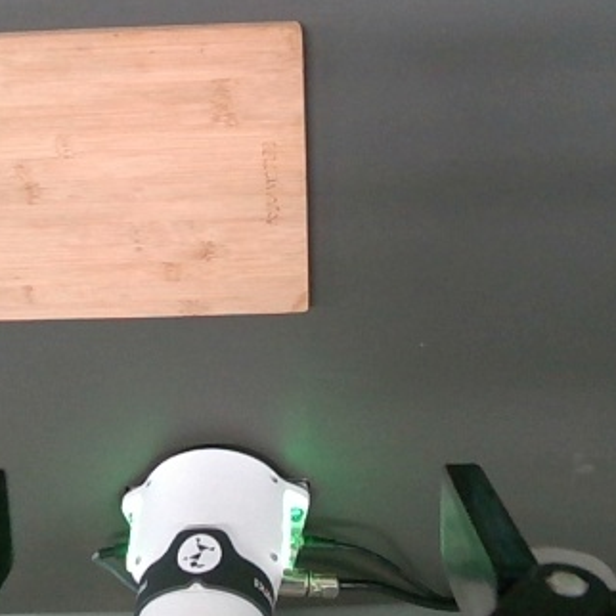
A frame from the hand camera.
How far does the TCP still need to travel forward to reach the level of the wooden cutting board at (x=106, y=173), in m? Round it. 0.41 m along the approach axis.
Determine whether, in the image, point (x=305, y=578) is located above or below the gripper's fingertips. In the image, point (x=305, y=578) is below the gripper's fingertips.
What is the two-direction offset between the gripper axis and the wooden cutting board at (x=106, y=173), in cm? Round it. Aligning the claw with the wooden cutting board at (x=106, y=173) in gripper coordinates takes 12 cm to the left and 7 cm up.
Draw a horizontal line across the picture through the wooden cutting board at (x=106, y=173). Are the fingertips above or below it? The fingertips appear below the wooden cutting board at (x=106, y=173) in the picture.
